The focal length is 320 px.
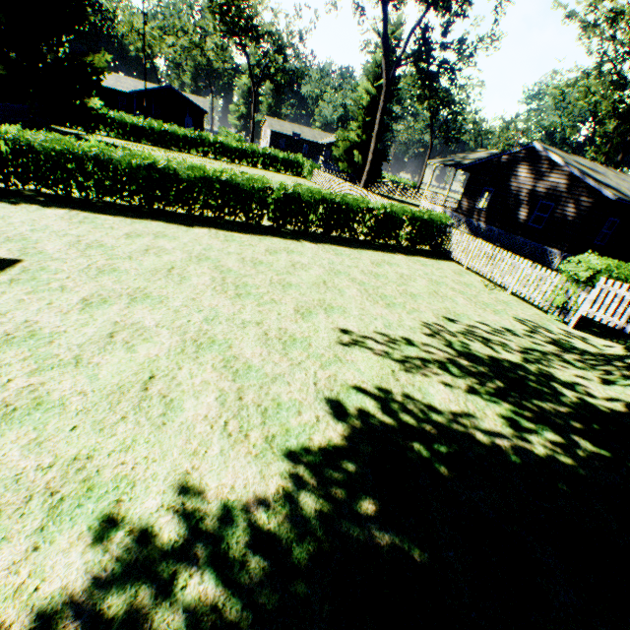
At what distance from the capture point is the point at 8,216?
26.9 feet

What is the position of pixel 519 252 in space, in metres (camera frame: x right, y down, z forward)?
(14.51, -4.44, 22.38)

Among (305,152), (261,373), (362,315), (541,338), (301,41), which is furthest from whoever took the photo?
(305,152)

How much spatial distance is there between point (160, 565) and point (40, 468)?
1.57 metres

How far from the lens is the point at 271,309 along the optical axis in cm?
691

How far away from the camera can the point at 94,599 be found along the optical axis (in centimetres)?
235

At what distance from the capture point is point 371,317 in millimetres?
7691

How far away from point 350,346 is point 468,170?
28.1m

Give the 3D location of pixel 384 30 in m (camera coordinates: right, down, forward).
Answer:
(4.82, -19.78, 21.86)

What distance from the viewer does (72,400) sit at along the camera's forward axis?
12.5 ft

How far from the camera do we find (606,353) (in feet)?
28.8

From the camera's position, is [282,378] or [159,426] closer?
[159,426]

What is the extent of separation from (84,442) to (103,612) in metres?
1.64

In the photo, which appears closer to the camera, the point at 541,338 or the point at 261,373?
the point at 261,373

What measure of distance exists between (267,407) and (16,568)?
8.68ft

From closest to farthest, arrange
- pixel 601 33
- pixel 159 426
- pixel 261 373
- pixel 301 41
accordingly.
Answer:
pixel 159 426, pixel 261 373, pixel 601 33, pixel 301 41

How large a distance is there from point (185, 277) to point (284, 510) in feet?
18.8

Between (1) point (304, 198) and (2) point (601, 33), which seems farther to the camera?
(2) point (601, 33)

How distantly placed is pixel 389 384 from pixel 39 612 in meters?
4.68

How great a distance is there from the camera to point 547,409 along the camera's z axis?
5.87 meters

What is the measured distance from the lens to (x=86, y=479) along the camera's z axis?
120 inches

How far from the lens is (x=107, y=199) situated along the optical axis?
37.8 ft

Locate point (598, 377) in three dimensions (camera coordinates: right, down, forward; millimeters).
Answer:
(6716, 1478, 7449)
